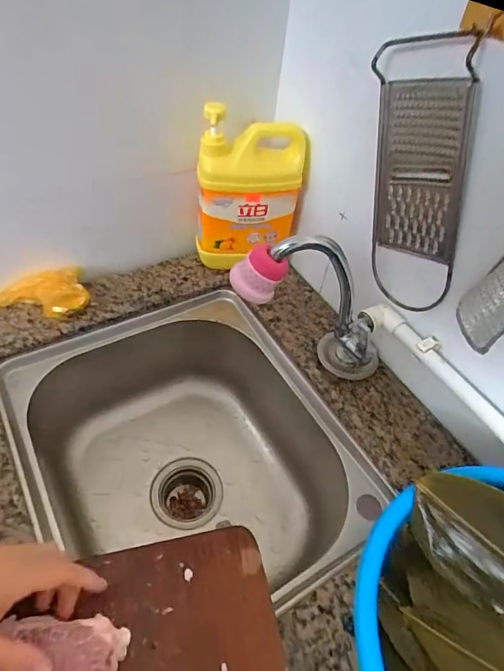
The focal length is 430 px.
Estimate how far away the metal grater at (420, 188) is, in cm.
47.0
